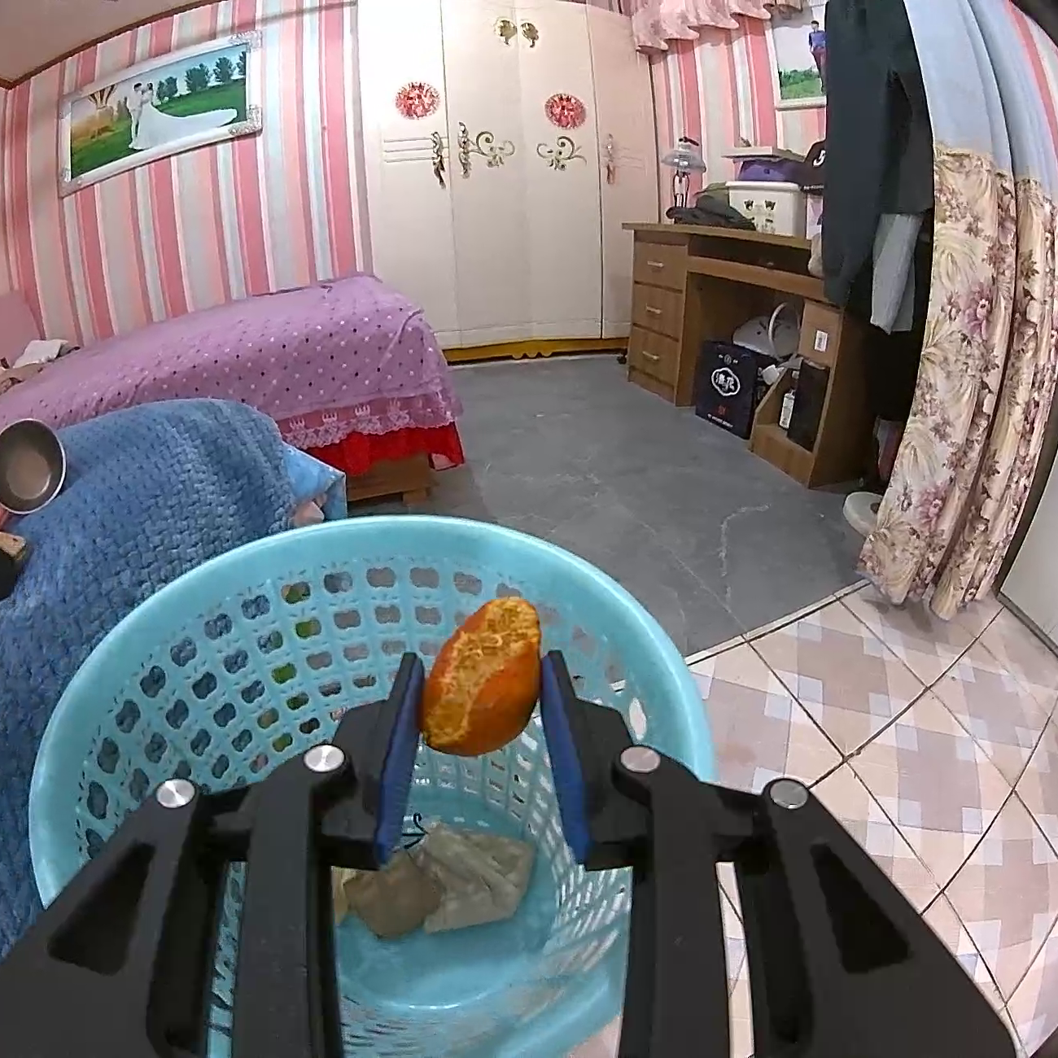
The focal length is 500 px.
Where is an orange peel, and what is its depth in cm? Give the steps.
Location: (480, 676)
Endpoints: (429, 673), (540, 679)
Size in the image = √((540 − 429)² + (679 − 673)²) = 111 px
Real size ≈ 2.6 cm
Depth = focal length × real size / size in the image = 500 × 2.6 / 111 = 11.7 cm
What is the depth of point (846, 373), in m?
1.094
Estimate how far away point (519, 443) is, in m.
1.609
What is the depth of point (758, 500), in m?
1.239
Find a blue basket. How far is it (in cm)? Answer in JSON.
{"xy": [152, 618], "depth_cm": 19.8}
